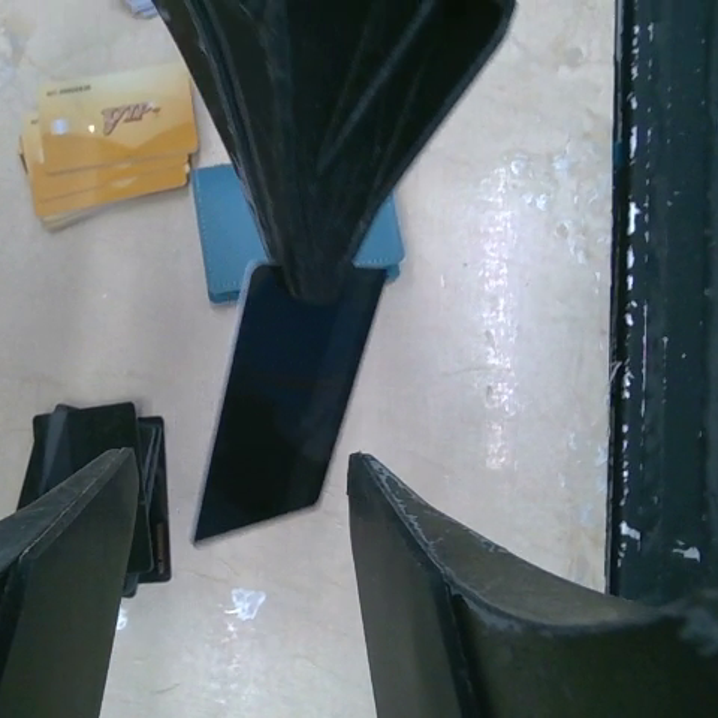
**Question:** Tell me how much farther the gripper must advance to line up with the thin credit card @ column 301, row 340. In inches, please. Number only.
**Answer:** 1.5

**Question:** Lateral offset direction of the thin credit card @ column 301, row 340 relative to the TCP: left or right?
**Answer:** right

